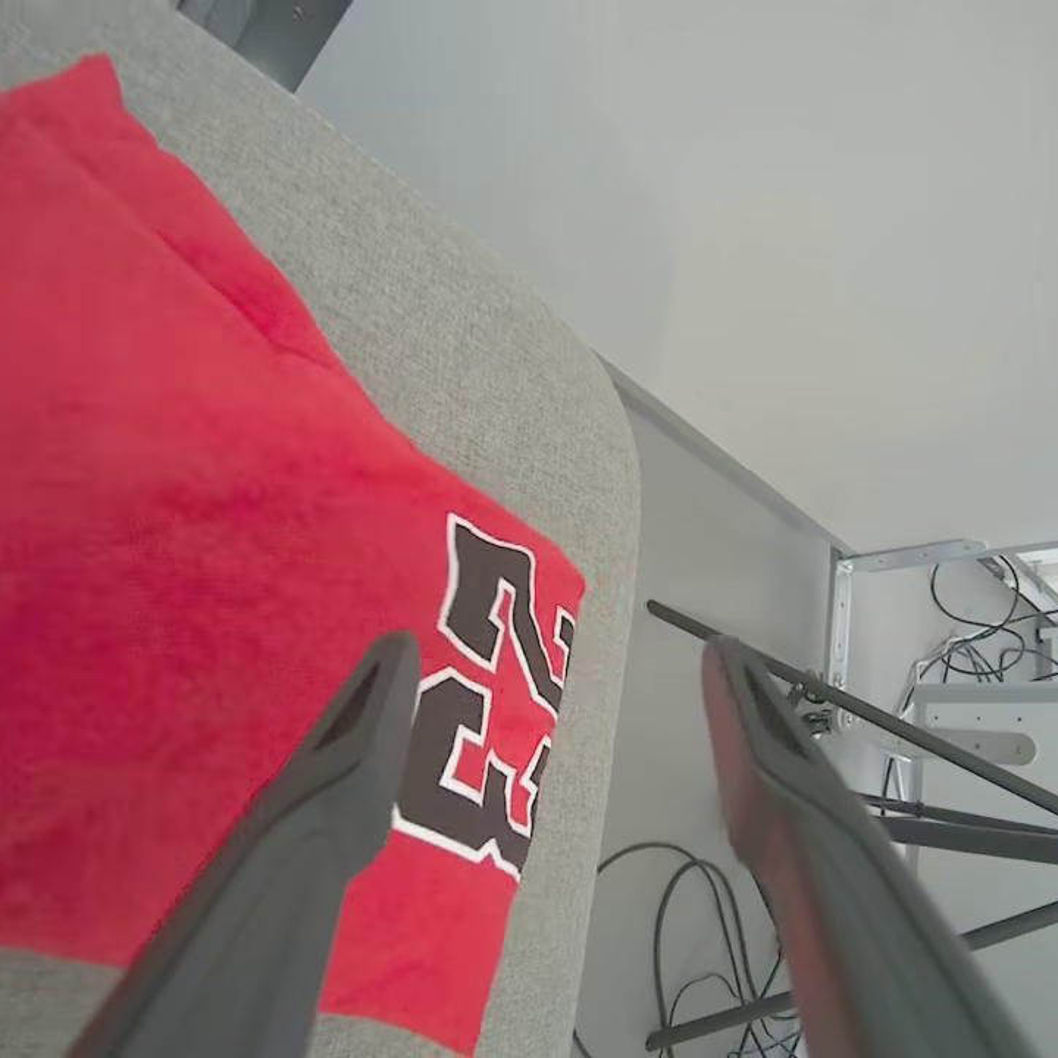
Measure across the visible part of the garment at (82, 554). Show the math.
True span ≈ 20.9 cm
Edges: (19, 947), (150, 136)
Span in pixels = √((150 - 19)² + (947 - 136)²) = 822 px
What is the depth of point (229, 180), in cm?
22.3
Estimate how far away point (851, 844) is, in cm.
6.9
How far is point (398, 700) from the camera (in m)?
0.094
